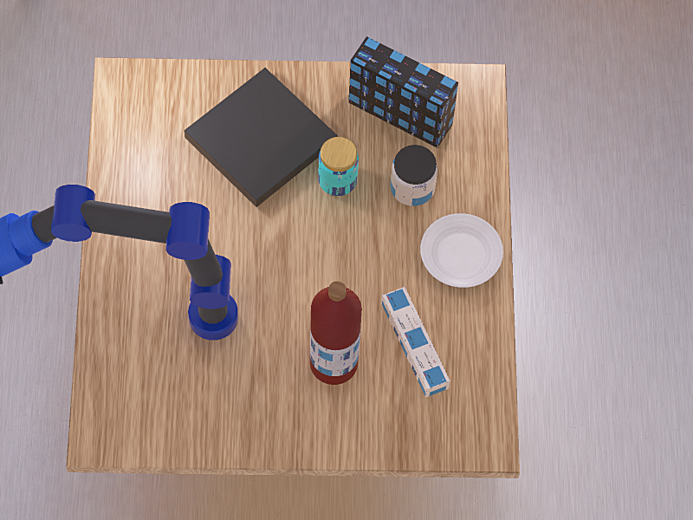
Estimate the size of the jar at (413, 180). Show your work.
Physical size ≈ 11.7 cm
Edges: (411, 205), (416, 145)
Apparent size = √((416 − 411)² + (205 − 145)²) = 60 px
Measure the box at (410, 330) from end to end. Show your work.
Physical size ≈ 20.9 cm
Edges: (391, 291), (439, 391)
Apparent size = √((439 − 391)² + (391 − 291)²) = 111 px
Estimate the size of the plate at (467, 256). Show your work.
Physical size ≈ 15.0 cm
Edges: (434, 222), (489, 278)
Apparent size = √((489 − 434)² + (278 − 222)²) = 78 px
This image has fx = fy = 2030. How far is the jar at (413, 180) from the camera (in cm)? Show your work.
Distance from the camera = focal length × physical size ÷ apparent size = 2030 × 11.7 ÷ 60 = 395.9 cm
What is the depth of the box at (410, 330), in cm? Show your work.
Distance from the camera = focal length × physical size ÷ apparent size = 2030 × 20.9 ÷ 111 = 382.2 cm
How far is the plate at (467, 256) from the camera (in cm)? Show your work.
Distance from the camera = focal length × physical size ÷ apparent size = 2030 × 15.0 ÷ 78 = 390.4 cm
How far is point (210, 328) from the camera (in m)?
3.687
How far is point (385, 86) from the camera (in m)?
3.814
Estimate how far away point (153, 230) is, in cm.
341.0
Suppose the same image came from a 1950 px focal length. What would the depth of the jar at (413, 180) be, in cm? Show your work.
Distance from the camera = focal length × physical size ÷ apparent size = 1950 × 11.7 ÷ 60 = 380.2 cm
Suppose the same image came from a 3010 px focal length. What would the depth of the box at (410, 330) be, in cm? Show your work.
Distance from the camera = focal length × physical size ÷ apparent size = 3010 × 20.9 ÷ 111 = 566.7 cm
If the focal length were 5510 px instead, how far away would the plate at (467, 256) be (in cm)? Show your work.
Distance from the camera = focal length × physical size ÷ apparent size = 5510 × 15.0 ÷ 78 = 1059.6 cm
